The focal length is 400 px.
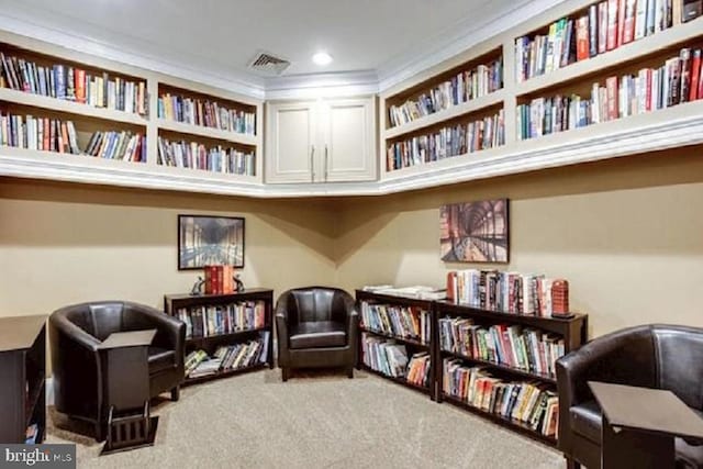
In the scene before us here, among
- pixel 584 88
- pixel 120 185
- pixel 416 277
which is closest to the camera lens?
pixel 584 88

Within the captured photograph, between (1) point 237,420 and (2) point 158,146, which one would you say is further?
(2) point 158,146

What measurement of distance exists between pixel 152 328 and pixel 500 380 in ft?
9.19

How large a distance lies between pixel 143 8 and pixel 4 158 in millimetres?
1400

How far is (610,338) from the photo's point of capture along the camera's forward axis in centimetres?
228

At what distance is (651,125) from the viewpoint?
7.02 feet

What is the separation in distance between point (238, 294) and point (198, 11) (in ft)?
8.03

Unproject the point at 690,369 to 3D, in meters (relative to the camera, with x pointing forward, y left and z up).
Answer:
(2.10, -1.76, -0.70)

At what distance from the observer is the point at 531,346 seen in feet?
8.97

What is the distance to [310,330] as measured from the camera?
12.7 ft

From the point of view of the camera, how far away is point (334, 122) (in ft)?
13.1

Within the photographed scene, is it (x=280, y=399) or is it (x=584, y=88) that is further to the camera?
(x=280, y=399)

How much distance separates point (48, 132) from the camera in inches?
119

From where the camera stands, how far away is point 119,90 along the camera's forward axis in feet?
10.8

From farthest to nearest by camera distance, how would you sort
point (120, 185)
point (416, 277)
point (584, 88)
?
point (416, 277) → point (120, 185) → point (584, 88)

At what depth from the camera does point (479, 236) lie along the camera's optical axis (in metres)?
3.42

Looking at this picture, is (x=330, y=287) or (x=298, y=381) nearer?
(x=298, y=381)

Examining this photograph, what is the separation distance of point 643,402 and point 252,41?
3.39 metres

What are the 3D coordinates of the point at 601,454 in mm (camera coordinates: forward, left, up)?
(1871, -1160, -1020)

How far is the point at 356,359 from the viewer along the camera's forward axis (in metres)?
4.07

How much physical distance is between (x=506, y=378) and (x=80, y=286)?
357 cm

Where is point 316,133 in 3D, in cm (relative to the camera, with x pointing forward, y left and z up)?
(400, 34, 100)

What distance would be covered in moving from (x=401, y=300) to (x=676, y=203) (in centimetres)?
210
